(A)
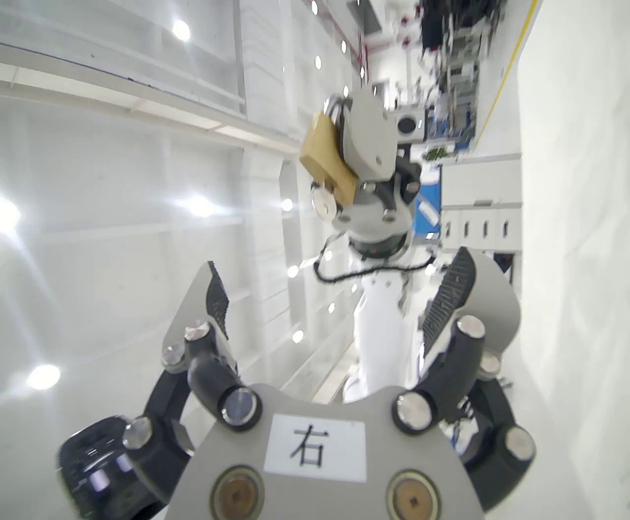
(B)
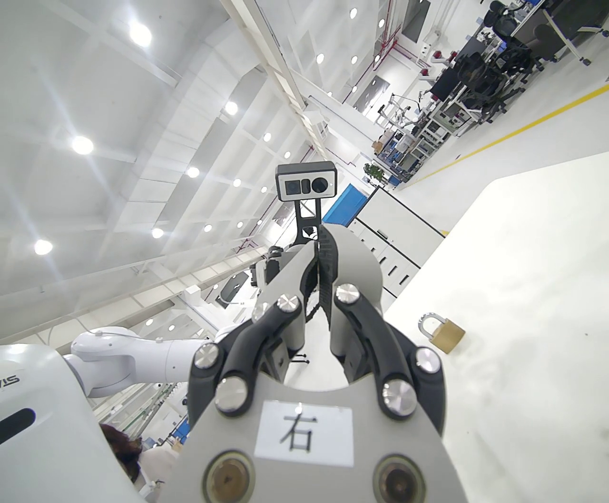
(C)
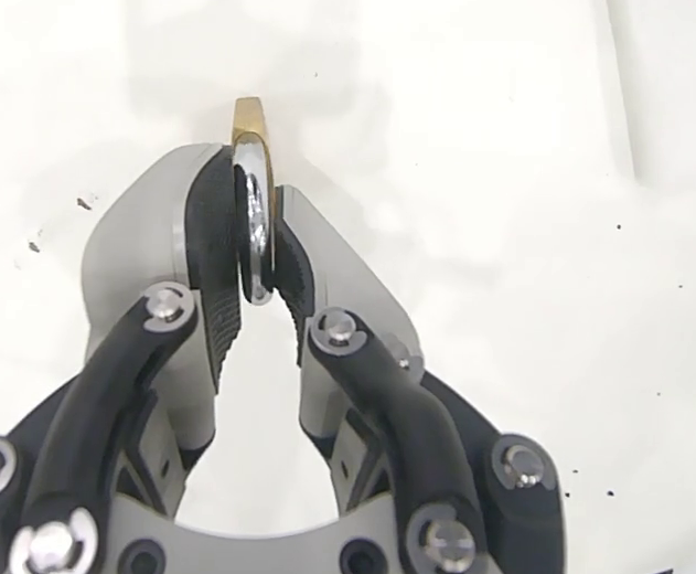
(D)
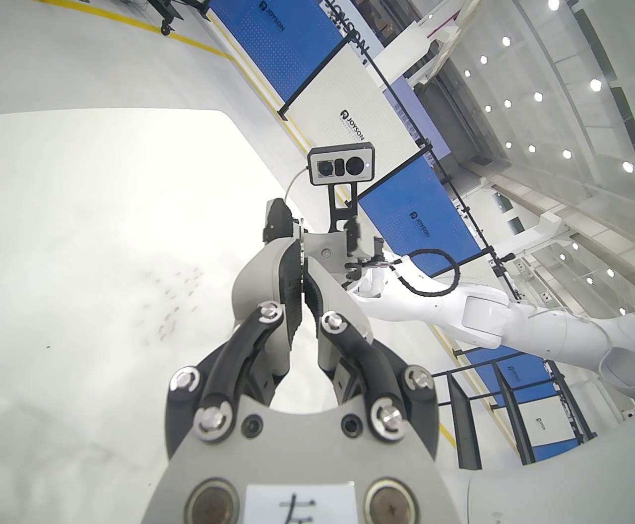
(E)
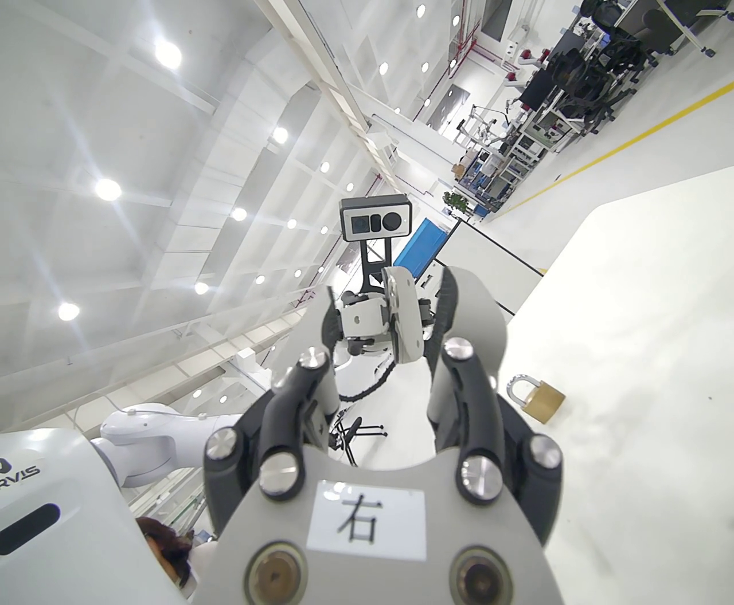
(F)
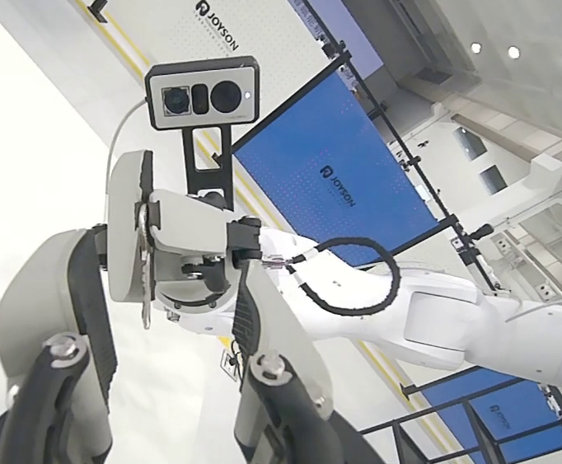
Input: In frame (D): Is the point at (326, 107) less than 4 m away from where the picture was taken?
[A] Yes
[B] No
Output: A
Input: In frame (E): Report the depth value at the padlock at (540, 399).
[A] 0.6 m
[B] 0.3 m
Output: B
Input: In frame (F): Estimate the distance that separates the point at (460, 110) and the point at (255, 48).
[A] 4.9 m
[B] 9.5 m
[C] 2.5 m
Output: A
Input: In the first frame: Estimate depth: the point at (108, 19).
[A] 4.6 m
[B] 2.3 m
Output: B
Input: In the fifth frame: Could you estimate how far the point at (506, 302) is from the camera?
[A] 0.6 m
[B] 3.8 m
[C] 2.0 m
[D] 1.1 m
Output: C
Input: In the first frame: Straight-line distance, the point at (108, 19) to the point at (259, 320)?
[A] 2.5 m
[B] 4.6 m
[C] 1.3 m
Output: B
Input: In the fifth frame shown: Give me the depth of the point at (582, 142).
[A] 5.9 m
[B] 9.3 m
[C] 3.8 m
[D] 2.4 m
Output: C
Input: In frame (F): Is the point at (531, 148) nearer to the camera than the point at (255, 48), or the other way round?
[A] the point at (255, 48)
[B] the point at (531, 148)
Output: A
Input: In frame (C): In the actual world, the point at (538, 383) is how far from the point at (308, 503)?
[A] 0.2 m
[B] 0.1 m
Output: B
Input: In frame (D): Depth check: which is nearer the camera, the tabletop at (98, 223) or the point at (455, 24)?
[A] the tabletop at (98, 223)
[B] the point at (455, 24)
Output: A
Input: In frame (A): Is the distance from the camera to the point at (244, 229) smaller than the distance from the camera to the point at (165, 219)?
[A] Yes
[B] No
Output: B
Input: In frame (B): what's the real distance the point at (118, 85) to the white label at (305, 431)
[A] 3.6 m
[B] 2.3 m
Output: A
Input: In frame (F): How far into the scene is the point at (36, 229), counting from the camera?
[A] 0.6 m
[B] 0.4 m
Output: B
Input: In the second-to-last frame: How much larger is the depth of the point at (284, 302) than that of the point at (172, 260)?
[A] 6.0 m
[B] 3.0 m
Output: B
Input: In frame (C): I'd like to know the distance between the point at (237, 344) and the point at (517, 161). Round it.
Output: 0.1 m
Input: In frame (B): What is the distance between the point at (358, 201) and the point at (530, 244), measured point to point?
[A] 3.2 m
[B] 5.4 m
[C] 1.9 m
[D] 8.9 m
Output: C
